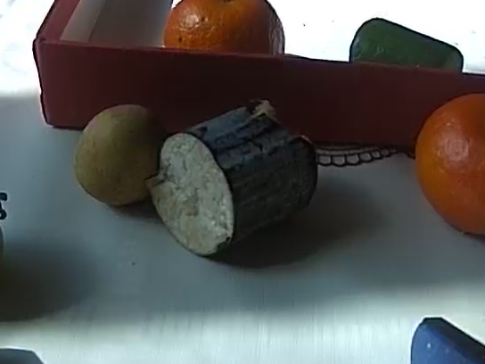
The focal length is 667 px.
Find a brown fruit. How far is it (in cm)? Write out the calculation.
Pixel: (118, 154)
Endpoints: (102, 203), (133, 105)
Span in the image = √((133 − 102)² + (203 − 105)²) = 103 px
Actual span ≈ 3.0 cm
Distance = focal length × actual span ÷ span in the image = 667 × 3.0 ÷ 103 = 19.4 cm
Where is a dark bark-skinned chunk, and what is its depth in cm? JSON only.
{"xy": [239, 180], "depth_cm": 17.0}
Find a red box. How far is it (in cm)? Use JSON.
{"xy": [391, 113], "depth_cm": 21.2}
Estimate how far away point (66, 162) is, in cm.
21.8
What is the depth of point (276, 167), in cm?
17.5
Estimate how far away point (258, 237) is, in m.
0.192
